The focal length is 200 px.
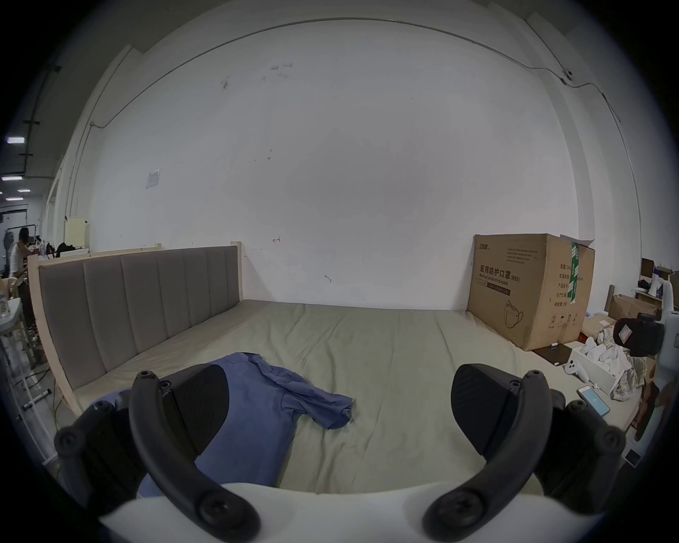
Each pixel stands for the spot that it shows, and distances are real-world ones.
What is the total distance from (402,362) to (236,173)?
1.456 m

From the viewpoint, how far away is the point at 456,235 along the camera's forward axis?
1.118 meters

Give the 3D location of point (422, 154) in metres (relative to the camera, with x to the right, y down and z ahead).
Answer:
(0.519, -0.741, 1.060)

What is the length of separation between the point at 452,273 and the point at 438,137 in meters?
0.905

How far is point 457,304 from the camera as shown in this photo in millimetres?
1175

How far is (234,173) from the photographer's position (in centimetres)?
116.5

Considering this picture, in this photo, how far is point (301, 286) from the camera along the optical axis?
1239 millimetres

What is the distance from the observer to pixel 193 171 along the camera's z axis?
3.859 ft

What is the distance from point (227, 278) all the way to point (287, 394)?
2.870 ft

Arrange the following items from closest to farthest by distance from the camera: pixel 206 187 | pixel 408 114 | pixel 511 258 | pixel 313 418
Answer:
pixel 313 418
pixel 511 258
pixel 408 114
pixel 206 187

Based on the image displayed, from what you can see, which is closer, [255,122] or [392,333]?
[392,333]

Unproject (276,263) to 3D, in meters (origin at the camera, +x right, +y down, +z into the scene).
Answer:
(-0.401, -0.058, 1.231)

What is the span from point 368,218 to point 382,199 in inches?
5.73

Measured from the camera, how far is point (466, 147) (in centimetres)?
101.3

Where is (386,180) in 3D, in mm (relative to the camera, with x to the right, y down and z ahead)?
(281, -552, 1109)

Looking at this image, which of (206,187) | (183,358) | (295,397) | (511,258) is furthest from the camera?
(206,187)

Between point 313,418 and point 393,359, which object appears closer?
point 313,418

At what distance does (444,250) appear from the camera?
3.736 ft

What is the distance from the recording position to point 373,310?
1.150 meters

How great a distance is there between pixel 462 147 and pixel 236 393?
168.2 centimetres

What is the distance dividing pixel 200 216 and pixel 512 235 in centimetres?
194.9

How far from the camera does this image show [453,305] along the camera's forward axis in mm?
1178
